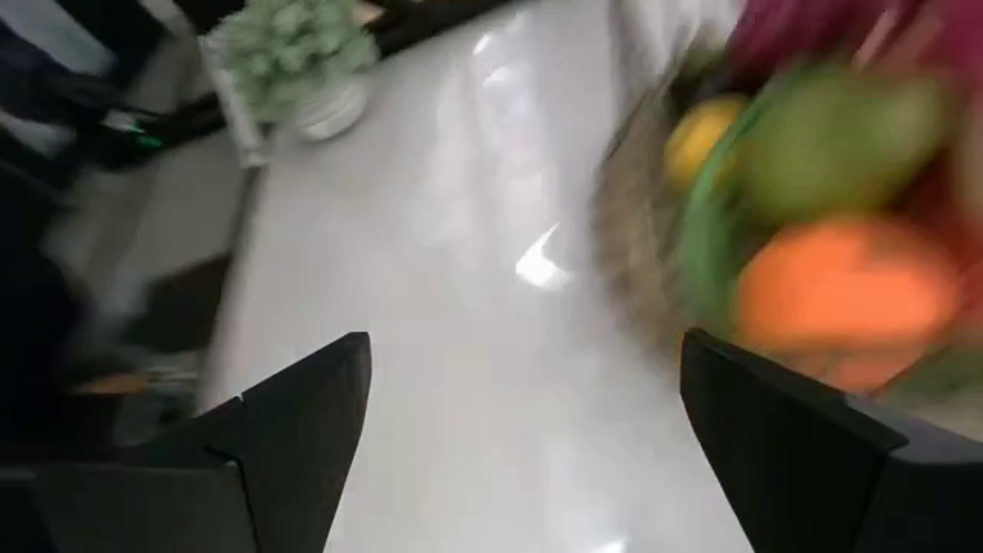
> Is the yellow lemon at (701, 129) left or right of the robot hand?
right
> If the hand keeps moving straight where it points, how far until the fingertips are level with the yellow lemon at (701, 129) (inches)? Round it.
8
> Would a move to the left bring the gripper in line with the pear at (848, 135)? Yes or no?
no
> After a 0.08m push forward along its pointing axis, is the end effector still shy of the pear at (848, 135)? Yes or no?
yes
